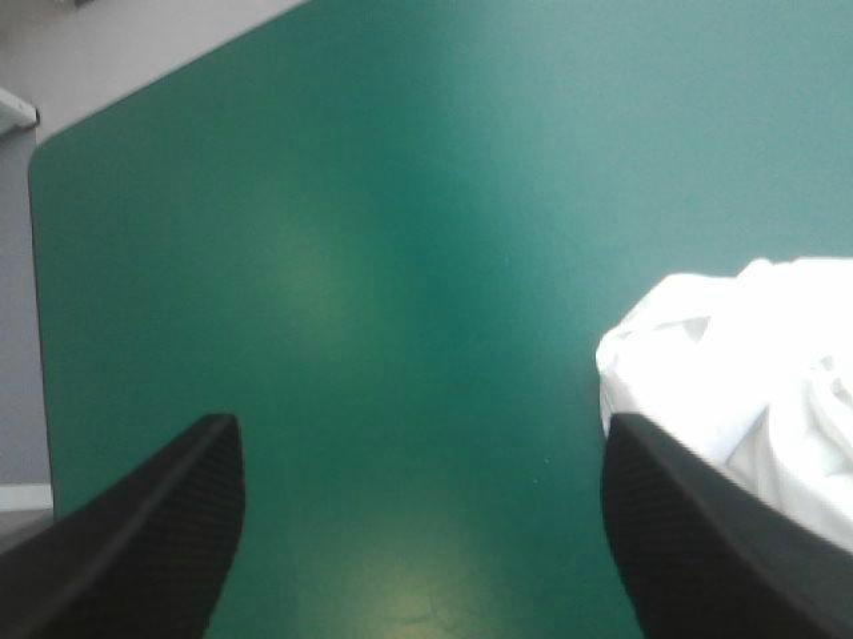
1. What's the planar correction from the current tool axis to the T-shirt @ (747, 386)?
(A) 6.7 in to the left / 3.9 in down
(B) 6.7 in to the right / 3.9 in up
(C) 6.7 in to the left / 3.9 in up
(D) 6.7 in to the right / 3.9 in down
D
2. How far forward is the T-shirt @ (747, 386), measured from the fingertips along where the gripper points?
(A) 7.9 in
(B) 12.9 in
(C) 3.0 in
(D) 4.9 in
A
